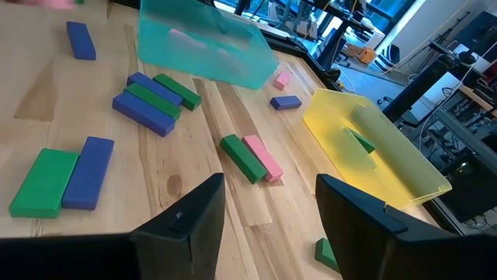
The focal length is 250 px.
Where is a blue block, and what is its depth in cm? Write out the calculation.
Location: (81, 194)
Endpoints: (74, 169), (103, 178)
Span in the image = sqrt((103 - 74)^2 + (178 - 169)^2) = 30 px
Real span ≈ 2.6 cm
Depth = focal length * real span / span in the image = 250 * 2.6 / 30 = 21.7 cm
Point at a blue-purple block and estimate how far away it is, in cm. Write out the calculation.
Location: (137, 78)
Endpoints: (129, 77), (182, 99)
Span in the image = sqrt((182 - 129)^2 + (99 - 77)^2) = 57 px
Real span ≈ 7.6 cm
Depth = focal length * real span / span in the image = 250 * 7.6 / 57 = 33.3 cm
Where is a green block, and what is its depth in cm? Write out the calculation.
Location: (36, 201)
Endpoints: (31, 217), (54, 150)
Span in the image = sqrt((54 - 31)^2 + (217 - 150)^2) = 71 px
Real span ≈ 6.0 cm
Depth = focal length * real span / span in the image = 250 * 6.0 / 71 = 21.1 cm
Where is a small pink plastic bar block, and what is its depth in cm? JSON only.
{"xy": [251, 140], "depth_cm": 36.9}
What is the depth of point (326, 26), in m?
3.812
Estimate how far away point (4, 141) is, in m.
0.230
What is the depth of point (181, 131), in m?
0.341
